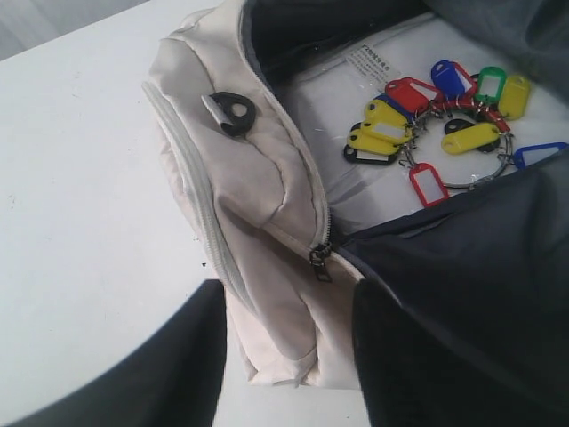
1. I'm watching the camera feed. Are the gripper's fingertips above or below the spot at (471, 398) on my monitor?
above
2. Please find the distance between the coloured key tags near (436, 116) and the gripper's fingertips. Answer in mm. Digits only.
336
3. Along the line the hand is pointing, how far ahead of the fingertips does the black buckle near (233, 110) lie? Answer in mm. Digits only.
211
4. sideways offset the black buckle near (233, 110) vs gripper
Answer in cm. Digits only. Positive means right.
-3.7
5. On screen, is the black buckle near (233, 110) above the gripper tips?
yes
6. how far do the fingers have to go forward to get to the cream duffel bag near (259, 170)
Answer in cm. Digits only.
15.7
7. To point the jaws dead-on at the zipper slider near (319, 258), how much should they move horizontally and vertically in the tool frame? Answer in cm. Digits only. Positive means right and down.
(+2.1, +6.6)
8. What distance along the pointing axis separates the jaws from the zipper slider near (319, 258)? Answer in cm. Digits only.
14.8
